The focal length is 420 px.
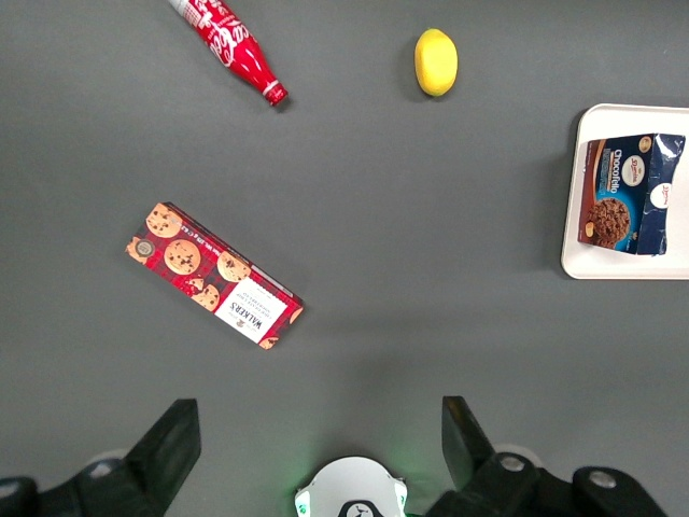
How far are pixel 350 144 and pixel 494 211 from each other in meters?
0.224

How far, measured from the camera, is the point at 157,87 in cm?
52.7

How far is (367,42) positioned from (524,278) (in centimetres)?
39.6

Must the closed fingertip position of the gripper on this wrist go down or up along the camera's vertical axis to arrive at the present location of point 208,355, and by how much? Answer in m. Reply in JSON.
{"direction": "down", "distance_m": 0.085}

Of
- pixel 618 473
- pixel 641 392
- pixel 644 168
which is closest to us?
pixel 618 473

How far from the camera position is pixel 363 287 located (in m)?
0.610

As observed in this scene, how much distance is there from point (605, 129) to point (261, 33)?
1.578 ft

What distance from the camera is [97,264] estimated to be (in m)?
0.578

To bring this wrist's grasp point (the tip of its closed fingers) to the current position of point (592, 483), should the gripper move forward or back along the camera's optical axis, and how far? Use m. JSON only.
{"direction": "back", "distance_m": 0.069}

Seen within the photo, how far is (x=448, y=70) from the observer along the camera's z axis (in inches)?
20.48

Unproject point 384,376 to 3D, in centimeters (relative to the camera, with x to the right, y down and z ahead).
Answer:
(5.8, 17.5, 65.0)

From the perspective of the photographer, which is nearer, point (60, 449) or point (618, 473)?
point (618, 473)

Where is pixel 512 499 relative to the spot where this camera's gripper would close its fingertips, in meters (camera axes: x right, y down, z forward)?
(0.048, -0.001, -0.073)

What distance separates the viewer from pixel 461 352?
64.5 cm

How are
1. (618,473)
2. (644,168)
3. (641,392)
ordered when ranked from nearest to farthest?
(618,473)
(644,168)
(641,392)

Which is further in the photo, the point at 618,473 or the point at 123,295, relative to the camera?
the point at 123,295

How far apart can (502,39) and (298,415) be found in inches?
24.05

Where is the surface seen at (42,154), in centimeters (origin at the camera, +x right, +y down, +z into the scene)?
(-39.6, -14.2, 53.9)

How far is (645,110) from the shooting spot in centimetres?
57.2

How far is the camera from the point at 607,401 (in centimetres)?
67.9

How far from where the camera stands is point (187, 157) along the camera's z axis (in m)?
0.551

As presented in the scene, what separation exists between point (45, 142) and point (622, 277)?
82.9 centimetres

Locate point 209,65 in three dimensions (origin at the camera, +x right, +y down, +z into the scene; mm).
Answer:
(-175, -252, 525)

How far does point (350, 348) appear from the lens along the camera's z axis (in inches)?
24.97

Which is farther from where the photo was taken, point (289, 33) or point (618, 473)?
point (289, 33)

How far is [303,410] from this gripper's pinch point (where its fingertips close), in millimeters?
529

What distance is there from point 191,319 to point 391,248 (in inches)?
12.13
